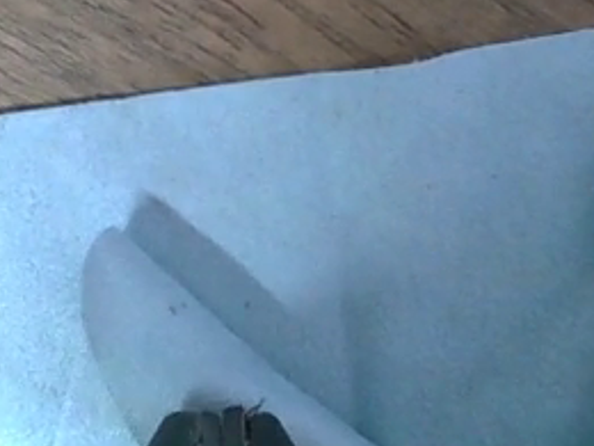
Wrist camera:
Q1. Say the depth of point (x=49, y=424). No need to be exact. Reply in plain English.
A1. About 11 centimeters from the camera.

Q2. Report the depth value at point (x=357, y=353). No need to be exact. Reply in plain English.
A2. Looks like 11 centimeters.

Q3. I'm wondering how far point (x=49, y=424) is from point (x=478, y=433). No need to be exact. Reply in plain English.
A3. approx 5 centimeters

